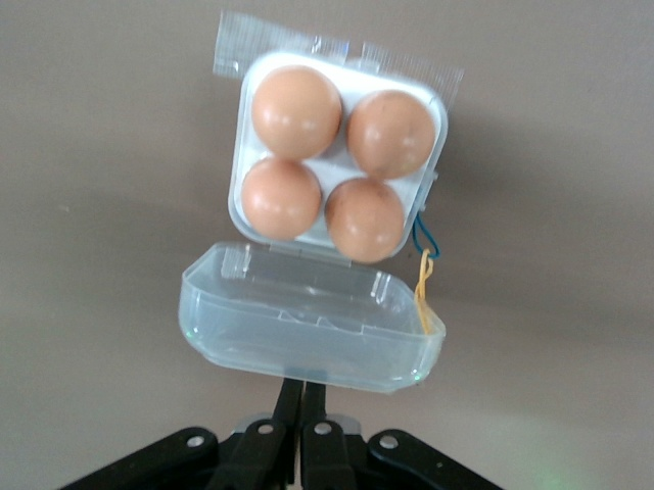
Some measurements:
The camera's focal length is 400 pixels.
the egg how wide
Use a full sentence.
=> Side to side, the width of the egg is about 4.1 cm.
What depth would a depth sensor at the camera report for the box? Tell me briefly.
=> The box appears at a camera distance of 20.9 cm.
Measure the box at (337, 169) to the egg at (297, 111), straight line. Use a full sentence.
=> The straight-line distance between the box and the egg is 4.0 cm.
